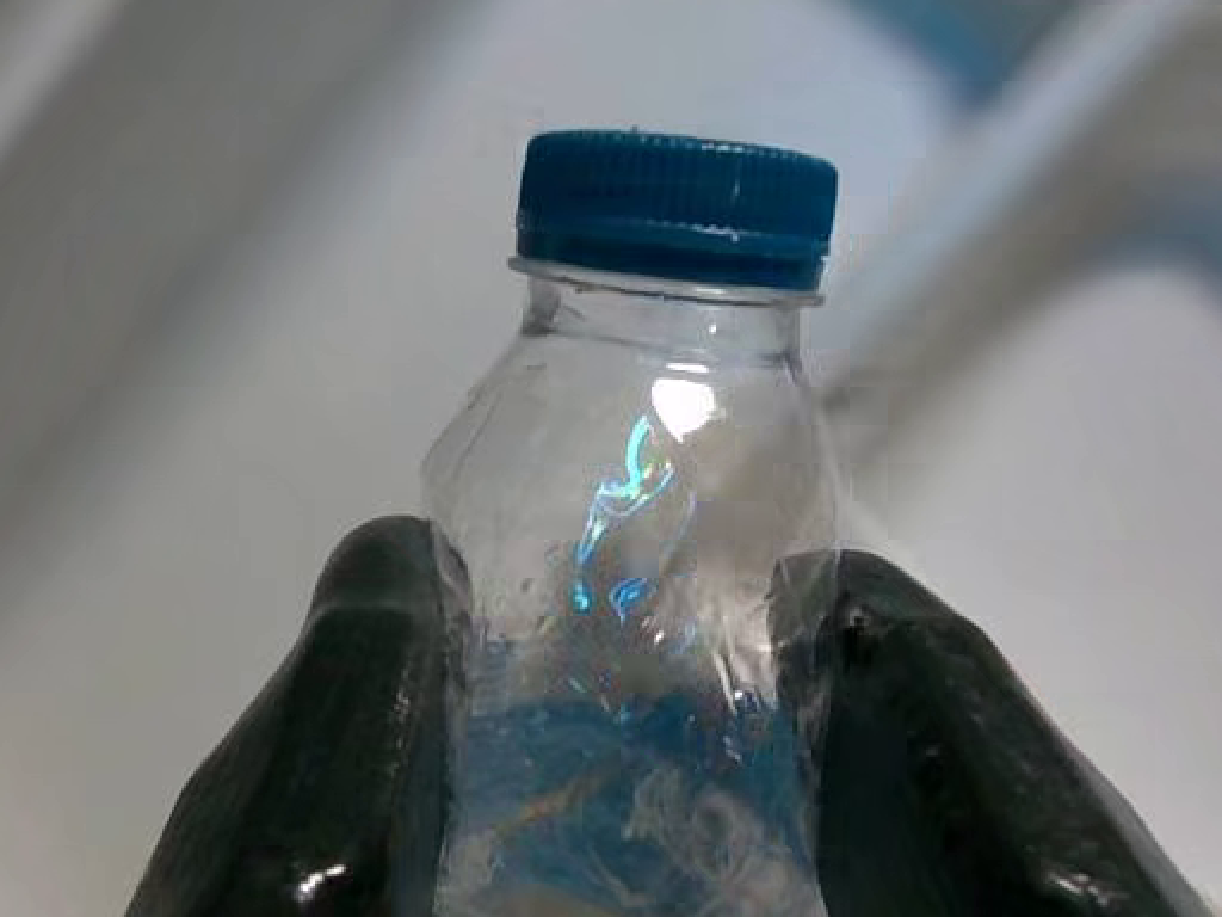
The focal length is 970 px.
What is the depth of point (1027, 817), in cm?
6.0
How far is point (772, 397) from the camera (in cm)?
8.8
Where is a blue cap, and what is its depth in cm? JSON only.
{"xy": [671, 206], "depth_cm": 7.6}
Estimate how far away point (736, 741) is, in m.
0.08
